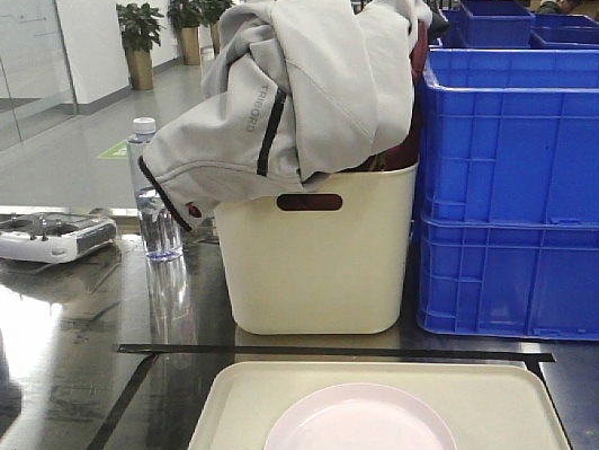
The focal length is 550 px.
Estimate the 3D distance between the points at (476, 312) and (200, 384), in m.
0.354
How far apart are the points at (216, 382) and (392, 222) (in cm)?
27.8
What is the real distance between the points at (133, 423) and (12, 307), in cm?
35.0
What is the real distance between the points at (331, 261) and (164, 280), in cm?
34.0
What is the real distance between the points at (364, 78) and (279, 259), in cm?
24.6
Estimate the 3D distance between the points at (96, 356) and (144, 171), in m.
0.297
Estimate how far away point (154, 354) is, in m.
0.713
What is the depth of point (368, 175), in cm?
63.2
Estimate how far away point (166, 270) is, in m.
0.914
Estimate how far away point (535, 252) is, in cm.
67.6
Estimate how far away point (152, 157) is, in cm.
54.8
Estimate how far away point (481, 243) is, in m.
0.672
